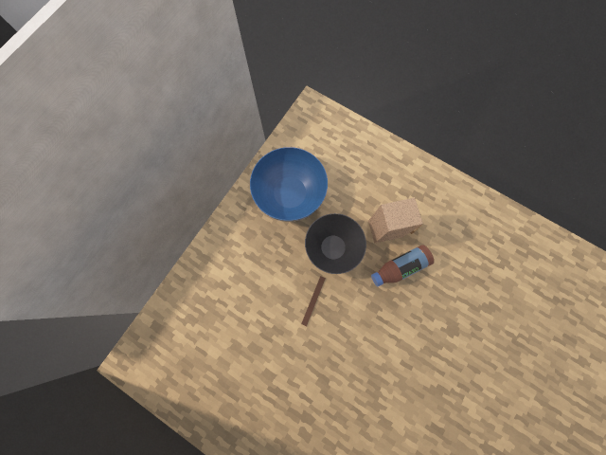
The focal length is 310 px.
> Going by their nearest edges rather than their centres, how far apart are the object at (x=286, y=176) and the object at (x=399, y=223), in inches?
approximately 4.5 in
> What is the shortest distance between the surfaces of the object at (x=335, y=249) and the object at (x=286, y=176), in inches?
approximately 0.7 in
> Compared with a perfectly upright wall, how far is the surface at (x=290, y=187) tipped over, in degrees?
approximately 90°
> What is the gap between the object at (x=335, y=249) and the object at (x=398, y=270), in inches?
approximately 1.8 in
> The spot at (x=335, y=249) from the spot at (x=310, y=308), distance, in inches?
approximately 5.8 in
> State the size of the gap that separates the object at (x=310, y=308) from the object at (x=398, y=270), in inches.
approximately 4.1 in
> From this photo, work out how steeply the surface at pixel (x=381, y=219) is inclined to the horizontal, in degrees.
approximately 89°
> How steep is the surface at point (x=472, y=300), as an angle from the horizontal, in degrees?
approximately 0°
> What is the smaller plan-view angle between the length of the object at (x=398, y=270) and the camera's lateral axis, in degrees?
approximately 26°
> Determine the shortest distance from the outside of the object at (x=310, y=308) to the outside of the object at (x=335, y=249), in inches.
approximately 1.4 in
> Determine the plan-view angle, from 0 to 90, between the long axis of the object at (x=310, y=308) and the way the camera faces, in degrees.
approximately 23°
